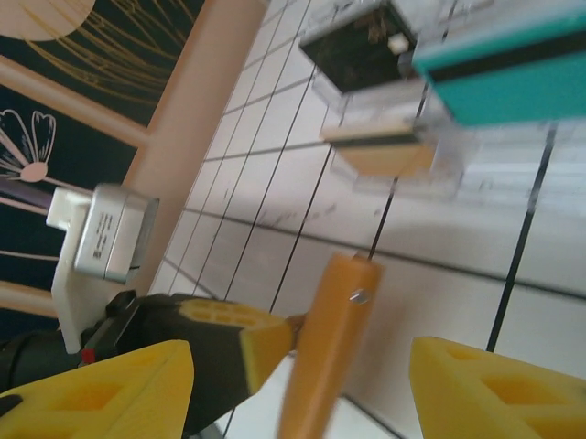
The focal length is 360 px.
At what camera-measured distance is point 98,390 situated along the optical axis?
0.234ft

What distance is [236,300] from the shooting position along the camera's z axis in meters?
0.40

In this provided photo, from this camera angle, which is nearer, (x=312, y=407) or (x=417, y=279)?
(x=312, y=407)

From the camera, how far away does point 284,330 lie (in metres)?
0.20

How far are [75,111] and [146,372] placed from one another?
0.70 meters

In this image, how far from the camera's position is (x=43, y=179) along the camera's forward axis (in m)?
0.62

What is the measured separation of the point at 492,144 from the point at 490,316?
104mm

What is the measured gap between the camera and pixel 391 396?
0.21 meters

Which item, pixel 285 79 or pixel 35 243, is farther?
pixel 35 243

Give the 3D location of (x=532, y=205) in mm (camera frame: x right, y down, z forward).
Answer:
(126, -10, 189)

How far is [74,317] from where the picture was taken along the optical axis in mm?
163

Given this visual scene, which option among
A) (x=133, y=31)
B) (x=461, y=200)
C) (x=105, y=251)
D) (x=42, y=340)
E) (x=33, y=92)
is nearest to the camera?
(x=105, y=251)

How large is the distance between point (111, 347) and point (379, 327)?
0.532ft

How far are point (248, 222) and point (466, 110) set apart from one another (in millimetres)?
300

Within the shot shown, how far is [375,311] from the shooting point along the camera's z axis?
24.6 cm

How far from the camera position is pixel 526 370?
0.227ft

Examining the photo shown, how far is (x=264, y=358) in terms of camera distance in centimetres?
18.5

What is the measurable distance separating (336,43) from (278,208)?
0.20 m

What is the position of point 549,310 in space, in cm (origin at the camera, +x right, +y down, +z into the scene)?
(11.9, 4.1, 16.6)

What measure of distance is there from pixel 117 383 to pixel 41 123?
0.70 m

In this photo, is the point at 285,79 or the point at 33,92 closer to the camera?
the point at 285,79

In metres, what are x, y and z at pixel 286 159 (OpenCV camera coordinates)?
(-0.008, -0.076, 0.432)

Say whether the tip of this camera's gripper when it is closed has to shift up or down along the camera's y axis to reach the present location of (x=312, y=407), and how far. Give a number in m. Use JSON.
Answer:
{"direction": "down", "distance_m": 0.050}

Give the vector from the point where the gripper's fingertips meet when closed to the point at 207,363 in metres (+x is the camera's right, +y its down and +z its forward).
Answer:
(-0.043, 0.033, 0.081)

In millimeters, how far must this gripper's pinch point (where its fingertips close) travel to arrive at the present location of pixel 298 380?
93

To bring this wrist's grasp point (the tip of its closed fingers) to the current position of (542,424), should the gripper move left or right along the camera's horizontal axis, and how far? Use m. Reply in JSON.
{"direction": "right", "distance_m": 0.038}

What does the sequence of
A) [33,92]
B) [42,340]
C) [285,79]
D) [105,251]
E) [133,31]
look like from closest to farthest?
[105,251] → [42,340] → [285,79] → [33,92] → [133,31]
